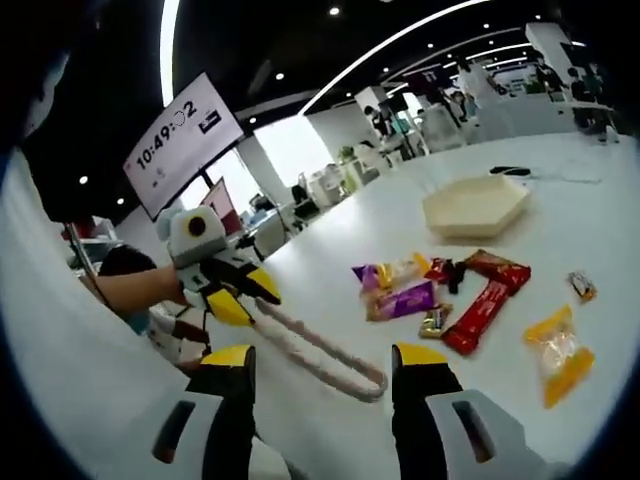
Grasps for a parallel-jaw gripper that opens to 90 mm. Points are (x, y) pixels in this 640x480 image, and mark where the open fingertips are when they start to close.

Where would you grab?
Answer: [[331, 373], [350, 344]]

